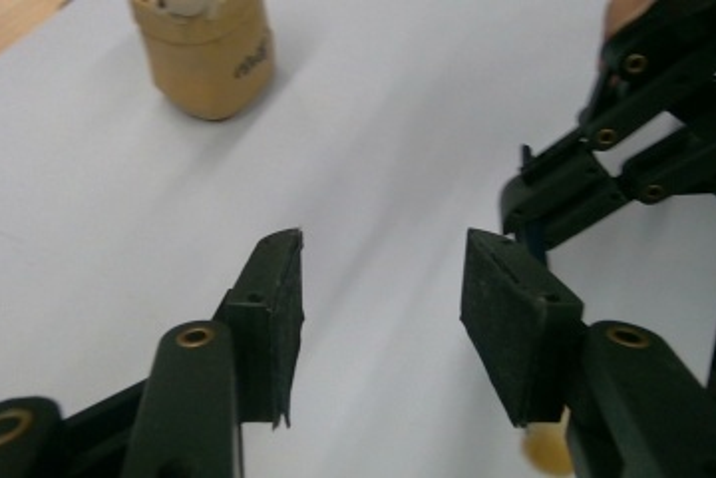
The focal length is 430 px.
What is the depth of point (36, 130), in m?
0.29
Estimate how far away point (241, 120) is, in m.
0.29
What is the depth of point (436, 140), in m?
0.28
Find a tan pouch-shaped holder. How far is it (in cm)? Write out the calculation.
Position in the image: (209, 48)
Edges: (150, 59), (273, 59)
Size in the image = 273 − 150 = 123 px
Real size ≈ 7.7 cm
Distance from the camera = focal length × real size / size in the image = 430 × 7.7 / 123 = 26.9 cm
